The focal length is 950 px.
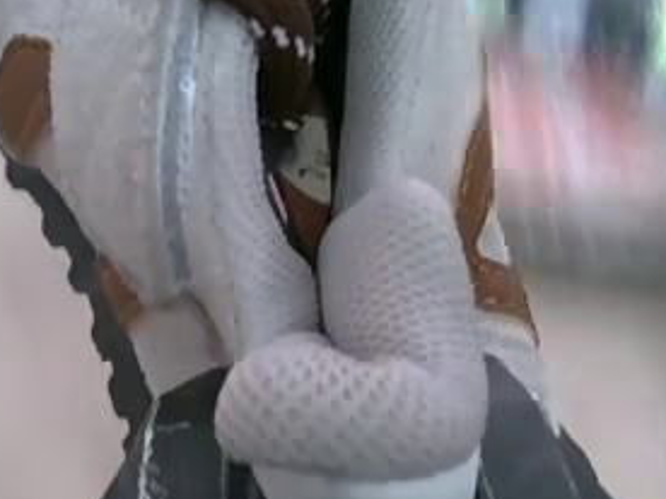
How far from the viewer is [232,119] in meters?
0.07

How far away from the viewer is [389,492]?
0.199ft

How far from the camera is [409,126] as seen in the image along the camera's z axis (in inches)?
2.94

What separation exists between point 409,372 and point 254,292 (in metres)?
0.01

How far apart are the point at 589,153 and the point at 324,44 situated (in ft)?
1.08

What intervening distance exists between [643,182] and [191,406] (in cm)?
33.6

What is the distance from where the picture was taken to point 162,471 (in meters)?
0.06

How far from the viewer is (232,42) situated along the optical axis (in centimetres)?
7.3

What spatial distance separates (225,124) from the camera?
0.233ft

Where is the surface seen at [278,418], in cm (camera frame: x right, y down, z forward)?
(-0.3, 1.1, 6.0)

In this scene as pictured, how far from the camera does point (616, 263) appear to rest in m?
0.32

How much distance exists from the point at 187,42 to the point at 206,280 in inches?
0.71

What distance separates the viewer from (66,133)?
0.08m

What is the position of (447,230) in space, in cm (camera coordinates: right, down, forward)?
(0.8, -0.1, 6.8)

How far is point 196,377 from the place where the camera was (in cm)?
7.2

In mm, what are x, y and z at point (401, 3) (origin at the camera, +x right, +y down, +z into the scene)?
(5, -20, 78)
